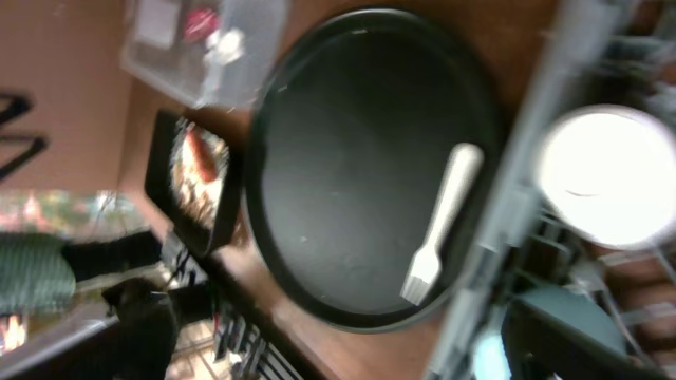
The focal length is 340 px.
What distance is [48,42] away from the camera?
2.384 ft

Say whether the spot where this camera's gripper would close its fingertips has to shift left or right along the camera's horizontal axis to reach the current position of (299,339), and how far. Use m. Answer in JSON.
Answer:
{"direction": "left", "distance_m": 0.048}

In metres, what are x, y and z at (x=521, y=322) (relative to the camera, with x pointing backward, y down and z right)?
(-0.082, 0.032, 0.045)

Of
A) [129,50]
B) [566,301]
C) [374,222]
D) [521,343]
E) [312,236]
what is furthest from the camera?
[129,50]

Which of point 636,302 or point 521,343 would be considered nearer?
point 521,343

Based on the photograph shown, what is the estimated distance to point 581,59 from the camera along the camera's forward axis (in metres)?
0.21

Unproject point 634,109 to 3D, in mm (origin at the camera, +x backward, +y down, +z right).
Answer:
(-230, -54, 203)

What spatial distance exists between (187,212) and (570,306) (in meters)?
0.60

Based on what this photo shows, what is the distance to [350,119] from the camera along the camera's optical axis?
0.40 meters

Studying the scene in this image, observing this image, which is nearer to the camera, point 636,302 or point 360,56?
point 636,302

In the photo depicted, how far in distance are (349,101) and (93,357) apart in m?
0.37

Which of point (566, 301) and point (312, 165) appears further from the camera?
point (312, 165)

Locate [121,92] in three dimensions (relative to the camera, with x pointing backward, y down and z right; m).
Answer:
(-0.846, -0.242, -0.530)

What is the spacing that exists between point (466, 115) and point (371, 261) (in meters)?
0.18

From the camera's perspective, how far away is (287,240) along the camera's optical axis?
0.47 m

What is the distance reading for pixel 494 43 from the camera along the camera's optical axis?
0.30 m

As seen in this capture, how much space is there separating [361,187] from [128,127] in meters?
0.74

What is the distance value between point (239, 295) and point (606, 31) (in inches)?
21.28

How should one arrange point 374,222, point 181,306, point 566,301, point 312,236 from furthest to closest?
point 181,306 > point 312,236 > point 374,222 > point 566,301

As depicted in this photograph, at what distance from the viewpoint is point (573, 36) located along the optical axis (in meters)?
0.19

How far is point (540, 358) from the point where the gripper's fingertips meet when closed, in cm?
5.0

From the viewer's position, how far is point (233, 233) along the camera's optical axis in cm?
56.1

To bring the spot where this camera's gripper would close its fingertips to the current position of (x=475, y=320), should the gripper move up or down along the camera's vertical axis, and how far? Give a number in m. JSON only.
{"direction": "down", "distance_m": 0.057}

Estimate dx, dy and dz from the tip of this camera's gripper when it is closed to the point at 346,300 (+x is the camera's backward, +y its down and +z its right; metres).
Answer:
(-0.310, 0.096, 0.014)

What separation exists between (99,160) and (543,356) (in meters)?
1.04

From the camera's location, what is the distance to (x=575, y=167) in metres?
0.18

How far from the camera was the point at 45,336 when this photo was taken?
402 millimetres
